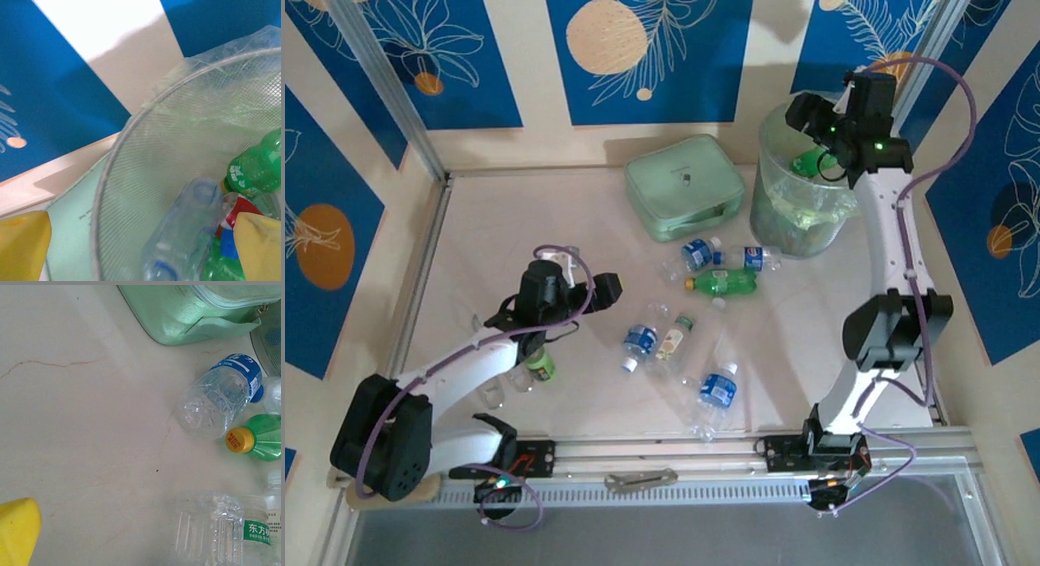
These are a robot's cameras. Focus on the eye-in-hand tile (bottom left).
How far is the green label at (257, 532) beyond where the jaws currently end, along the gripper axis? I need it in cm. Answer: Still 9.4 cm.
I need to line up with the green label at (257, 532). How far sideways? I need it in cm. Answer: Should be 9.6 cm right.
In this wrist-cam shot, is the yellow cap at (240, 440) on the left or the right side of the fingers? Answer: It's right for the yellow cap at (240, 440).
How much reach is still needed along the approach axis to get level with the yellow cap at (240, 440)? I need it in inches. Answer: The yellow cap at (240, 440) is 6.6 in ahead.
